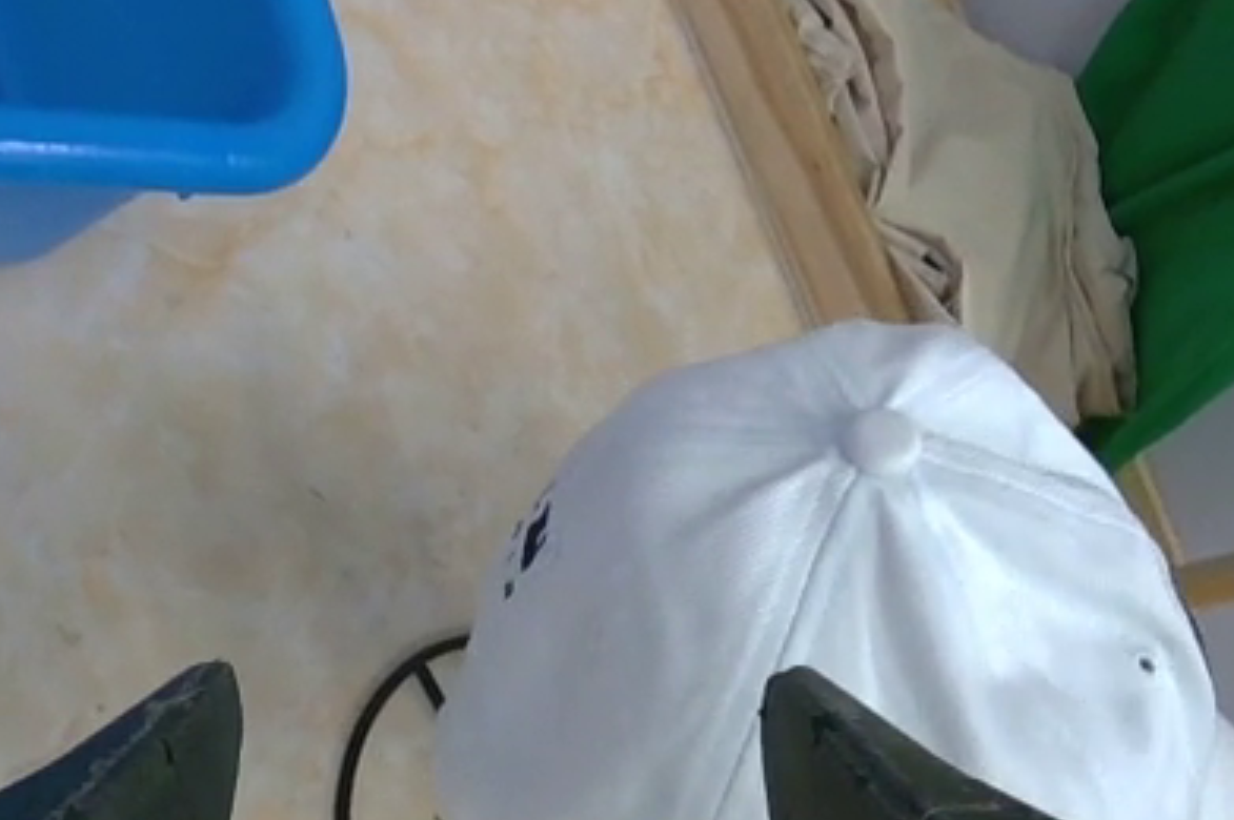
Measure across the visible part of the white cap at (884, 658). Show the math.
Physical size ≈ 17.0 cm
Edges: (440, 778), (1169, 582)
Size in the image = √((1169 - 440)² + (778 - 582)²) = 755 px
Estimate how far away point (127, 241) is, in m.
0.417
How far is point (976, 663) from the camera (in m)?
0.241
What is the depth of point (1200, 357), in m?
0.659
